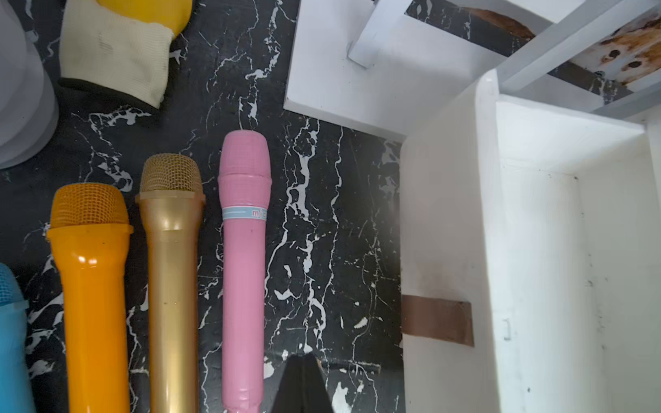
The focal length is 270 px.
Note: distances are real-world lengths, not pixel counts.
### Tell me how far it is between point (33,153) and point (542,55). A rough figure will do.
18 in.

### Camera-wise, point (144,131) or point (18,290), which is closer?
Point (18,290).

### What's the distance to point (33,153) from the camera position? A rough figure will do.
8 in.

